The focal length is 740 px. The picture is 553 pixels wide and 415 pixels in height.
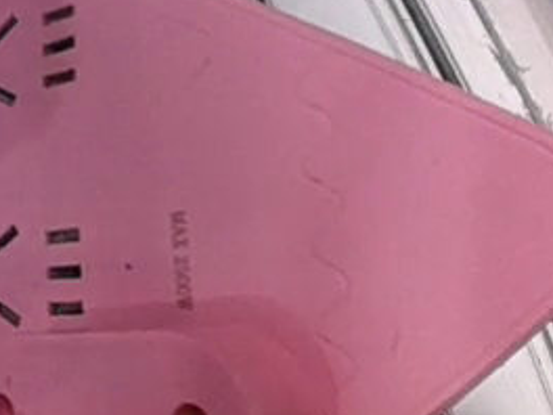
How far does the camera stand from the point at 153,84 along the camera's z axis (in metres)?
0.12

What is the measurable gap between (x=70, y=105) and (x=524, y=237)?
0.08 meters

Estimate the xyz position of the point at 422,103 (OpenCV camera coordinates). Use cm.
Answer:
(2.0, -1.4, 10.1)

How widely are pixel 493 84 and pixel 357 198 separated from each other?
60mm

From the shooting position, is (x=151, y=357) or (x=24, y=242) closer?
(x=151, y=357)

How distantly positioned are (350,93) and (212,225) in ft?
0.09

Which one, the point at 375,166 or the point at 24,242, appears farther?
the point at 24,242

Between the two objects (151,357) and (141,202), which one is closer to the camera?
(151,357)

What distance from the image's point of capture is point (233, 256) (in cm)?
10.8

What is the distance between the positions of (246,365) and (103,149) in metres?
0.05

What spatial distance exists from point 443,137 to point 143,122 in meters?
0.05

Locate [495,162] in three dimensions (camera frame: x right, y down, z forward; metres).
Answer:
(0.030, -0.005, 0.097)

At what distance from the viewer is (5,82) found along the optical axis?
5.17 inches

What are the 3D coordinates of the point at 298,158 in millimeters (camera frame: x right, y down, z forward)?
(3, -7, 106)

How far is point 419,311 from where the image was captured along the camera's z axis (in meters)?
0.10

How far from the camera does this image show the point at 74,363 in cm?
9.9

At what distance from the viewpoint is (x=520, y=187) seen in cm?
9.6

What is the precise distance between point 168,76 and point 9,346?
0.05 metres

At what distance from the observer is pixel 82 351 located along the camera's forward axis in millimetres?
99

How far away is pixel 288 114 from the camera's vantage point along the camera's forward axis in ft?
0.35

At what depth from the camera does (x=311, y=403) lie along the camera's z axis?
0.324 ft
